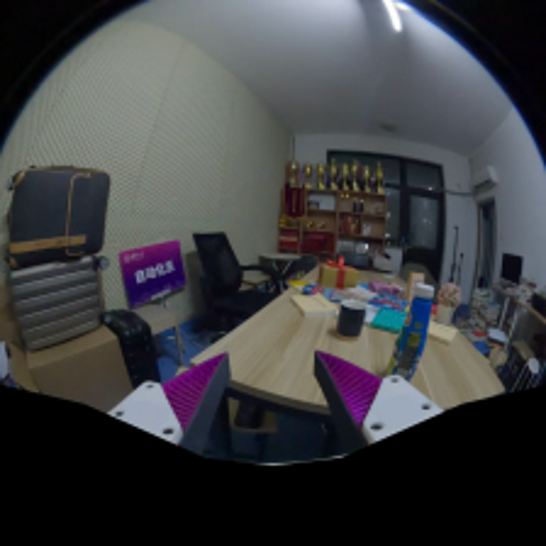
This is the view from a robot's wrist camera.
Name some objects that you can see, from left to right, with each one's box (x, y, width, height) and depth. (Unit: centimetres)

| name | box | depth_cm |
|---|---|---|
| black suitcase | [100, 310, 61, 78] | 90.4 |
| purple sign board | [119, 241, 66, 66] | 145.1 |
| black office chair | [193, 232, 87, 100] | 160.7 |
| gold trophy | [288, 161, 12, 27] | 351.9 |
| gold gift box | [319, 263, 39, 25] | 112.8 |
| black mug | [336, 300, 30, 39] | 56.7 |
| black office chair | [339, 251, 34, 20] | 268.9 |
| teal notebook | [370, 310, 37, 24] | 68.4 |
| blue bottle | [385, 283, 49, 97] | 33.3 |

